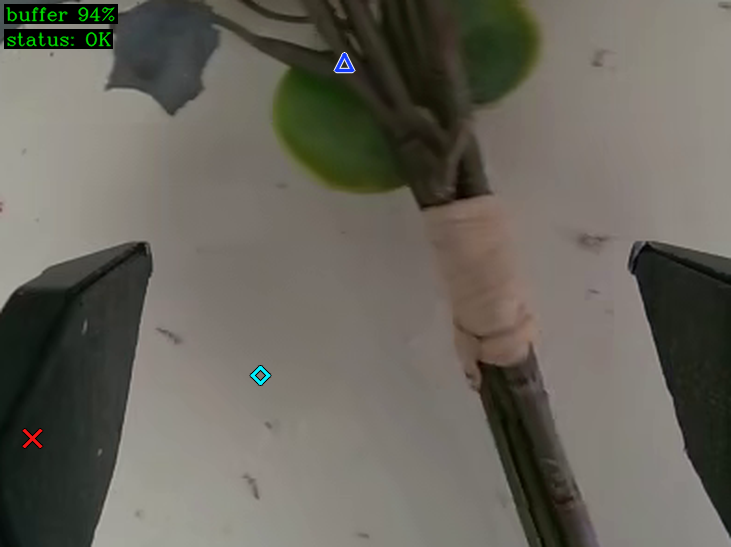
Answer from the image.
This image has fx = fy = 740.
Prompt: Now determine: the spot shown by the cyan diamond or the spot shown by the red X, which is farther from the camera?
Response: The spot shown by the cyan diamond

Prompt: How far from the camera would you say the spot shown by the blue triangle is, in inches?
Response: 4.7 inches

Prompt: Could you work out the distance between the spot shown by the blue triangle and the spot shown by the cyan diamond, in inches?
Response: 2.5 inches

